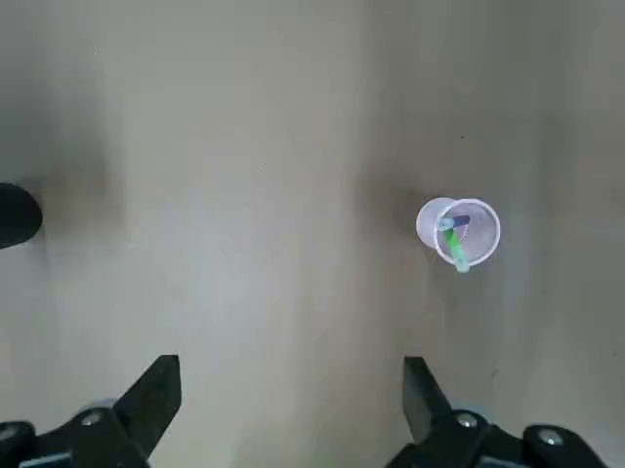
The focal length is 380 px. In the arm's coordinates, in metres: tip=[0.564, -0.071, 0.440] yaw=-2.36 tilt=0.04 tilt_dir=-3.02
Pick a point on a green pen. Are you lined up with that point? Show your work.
Green pen: pixel (455, 246)
Going straight down, the gripper lands at: (305, 229)
Gap right in the image: about 0.204 m
Gap up in the image: about -0.013 m
Image right, in the arm's axes = (cos(yaw), sin(yaw)) = (cos(-2.36), sin(-2.36)) = (-0.710, -0.704)
Image up, in the arm's axes = (-sin(yaw), cos(yaw)) = (0.704, -0.710)
Move = gap right * image right + gap up * image up = 0.204 * (-0.710, -0.704) + (-0.013) * (0.704, -0.710) = (-0.154, -0.134) m
Target = tip + move = (0.564, -0.071) + (-0.154, -0.134) = (0.410, -0.205) m
Distance to move = sqrt((-0.154)^2 + (-0.134)^2) = 0.204 m
Lined up (within 0.02 m)? 0.204 >= 0.02, so no
